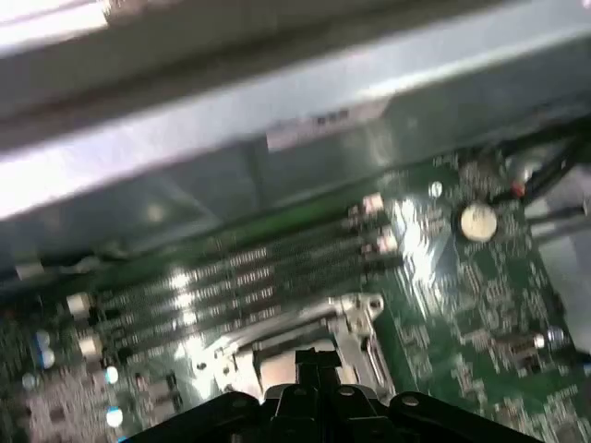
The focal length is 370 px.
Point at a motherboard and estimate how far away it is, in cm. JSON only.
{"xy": [397, 271], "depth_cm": 19.5}
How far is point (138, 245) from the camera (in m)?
0.183
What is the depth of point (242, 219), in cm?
19.2
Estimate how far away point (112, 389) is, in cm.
18.4
